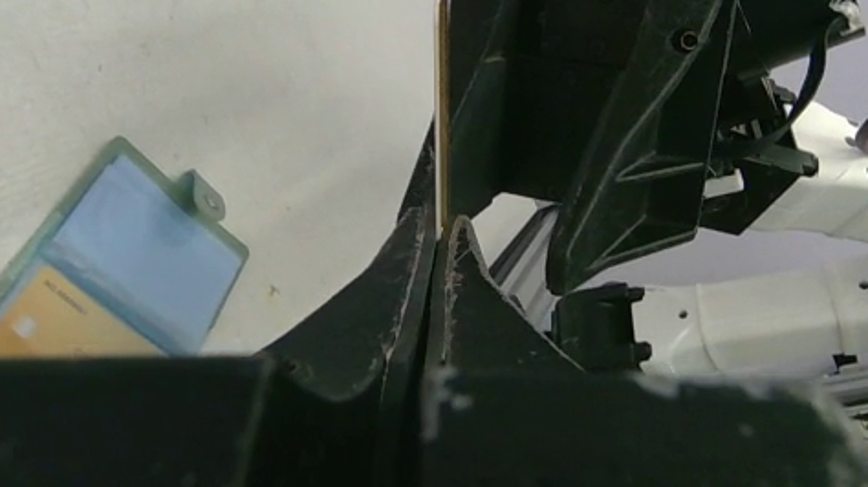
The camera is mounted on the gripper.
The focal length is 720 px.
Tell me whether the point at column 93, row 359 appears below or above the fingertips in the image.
Below

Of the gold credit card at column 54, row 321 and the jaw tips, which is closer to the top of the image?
The jaw tips

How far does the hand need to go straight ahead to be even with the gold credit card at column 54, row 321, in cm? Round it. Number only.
6

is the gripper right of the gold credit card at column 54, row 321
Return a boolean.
True

